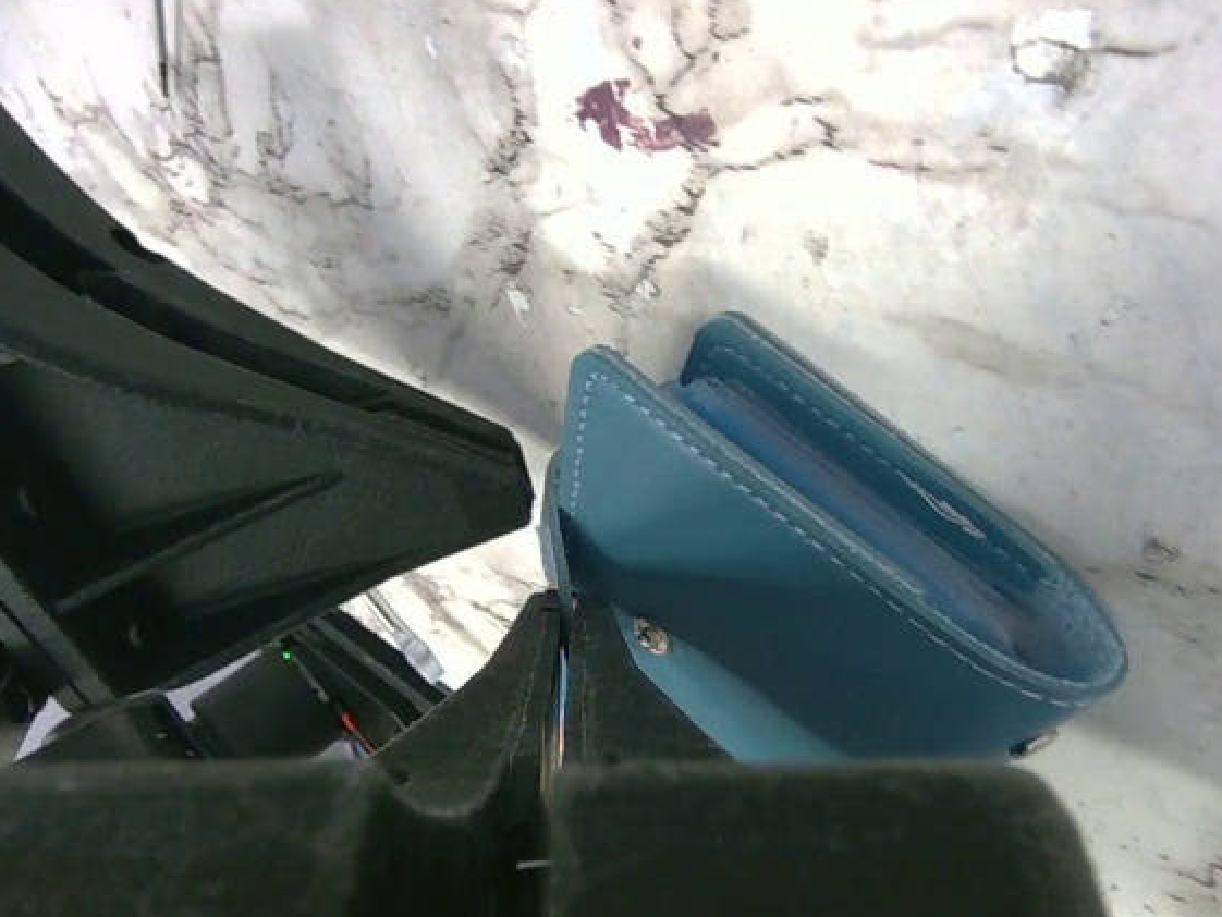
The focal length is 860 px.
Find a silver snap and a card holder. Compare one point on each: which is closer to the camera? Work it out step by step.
Silver snap: pixel (654, 637), depth ≈ 14.4 cm
Card holder: pixel (848, 604), depth ≈ 11.0 cm
Comparison: 11.0 < 14.4
Closer: card holder
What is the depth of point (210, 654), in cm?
15.2
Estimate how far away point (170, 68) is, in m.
0.212
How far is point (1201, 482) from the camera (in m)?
0.091
